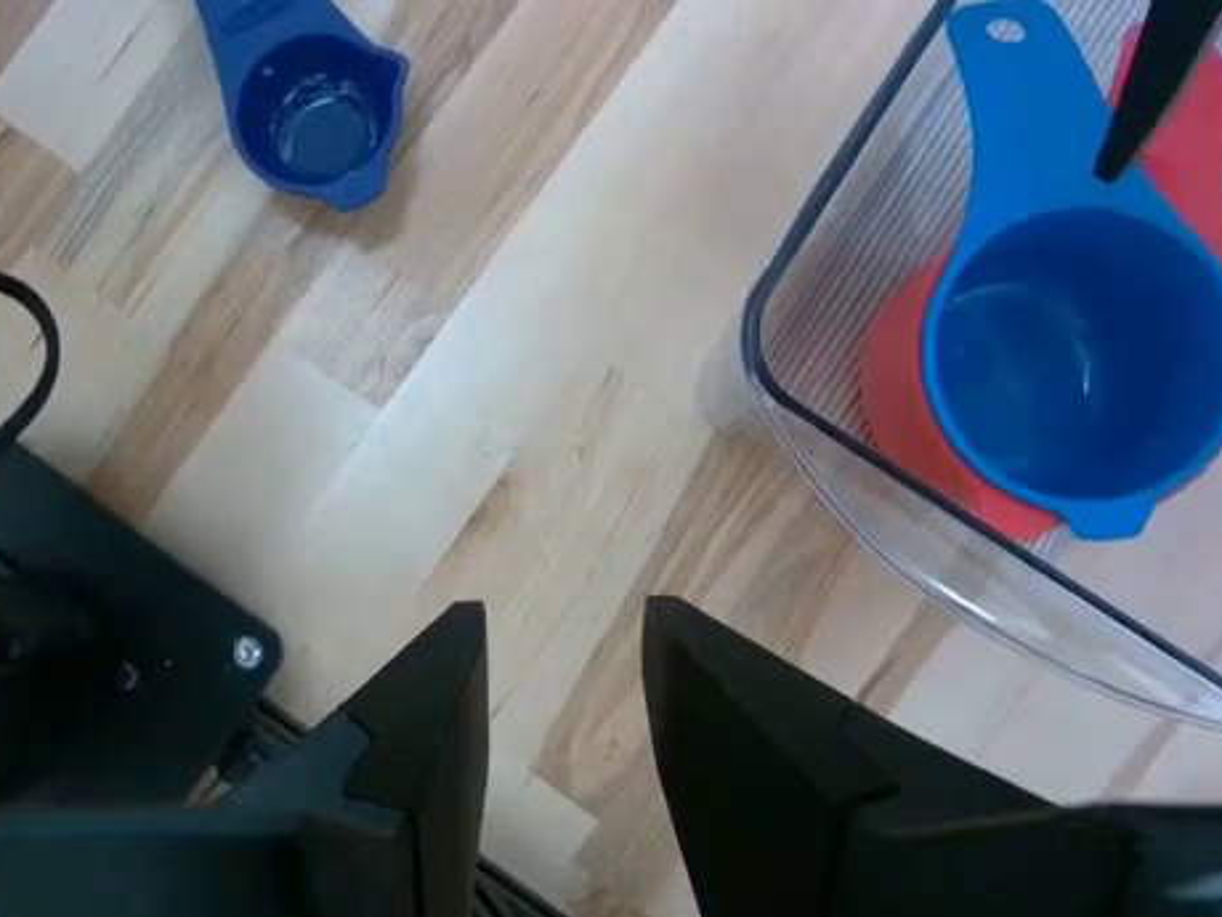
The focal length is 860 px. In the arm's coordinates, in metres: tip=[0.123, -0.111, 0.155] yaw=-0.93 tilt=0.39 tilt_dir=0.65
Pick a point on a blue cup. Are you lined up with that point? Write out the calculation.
Blue cup: at (1087, 360)
Spot straight below the gripper: (518, 567)
Error right in the picture ≈ 0.173 m
Error up in the picture ≈ 0.063 m
Picture right, in the arm's axes = (cos(yaw), sin(yaw)) = (cos(-0.93), sin(-0.93)) = (0.598, -0.802)
Picture up, in the arm's axes = (-sin(yaw), cos(yaw)) = (0.802, 0.598)
Move = error right × picture right + error up × picture up = 0.173 × (0.598, -0.802) + 0.063 × (0.802, 0.598) = (0.154, -0.101) m
Goal = tip + move = (0.123, -0.111) + (0.154, -0.101) = (0.277, -0.212) m
Length of the move = √(0.154² + (-0.101)²) = 0.184 m
Lined up (within 0.02 m)? 0.184 ≥ 0.02, so no
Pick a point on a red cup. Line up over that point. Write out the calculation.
Red cup: at (1204, 147)
Spot straight below the gripper: (518, 567)
Error right in the picture ≈ 0.182 m
Error up in the picture ≈ 0.114 m
Picture right, in the arm's axes = (cos(yaw), sin(yaw)) = (cos(-0.93), sin(-0.93)) = (0.598, -0.802)
Picture up, in the arm's axes = (-sin(yaw), cos(yaw)) = (0.802, 0.598)
Move = error right × picture right + error up × picture up = 0.182 × (0.598, -0.802) + 0.114 × (0.802, 0.598) = (0.200, -0.078) m
Goal = tip + move = (0.123, -0.111) + (0.200, -0.078) = (0.323, -0.189) m
Length of the move = √(0.200² + (-0.078)²) = 0.215 m
Already lined up (within 0.02 m)? 0.215 ≥ 0.02, so no
